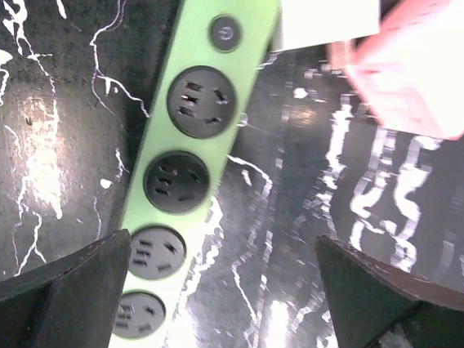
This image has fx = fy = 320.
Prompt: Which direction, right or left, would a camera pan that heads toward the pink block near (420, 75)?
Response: right

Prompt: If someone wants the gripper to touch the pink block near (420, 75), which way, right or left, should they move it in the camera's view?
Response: right

